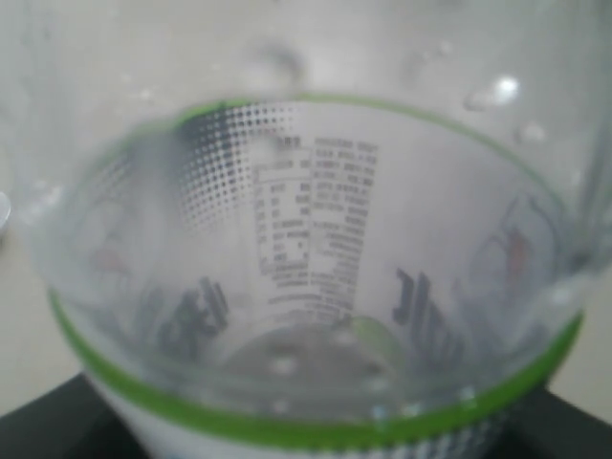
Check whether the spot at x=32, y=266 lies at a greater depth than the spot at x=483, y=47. No.
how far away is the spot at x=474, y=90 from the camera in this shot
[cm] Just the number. 35.8
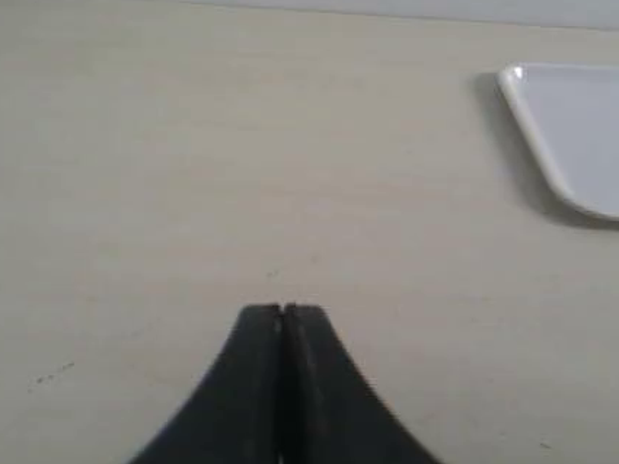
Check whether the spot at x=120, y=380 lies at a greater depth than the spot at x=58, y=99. No.
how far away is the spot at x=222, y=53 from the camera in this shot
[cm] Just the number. 60.4
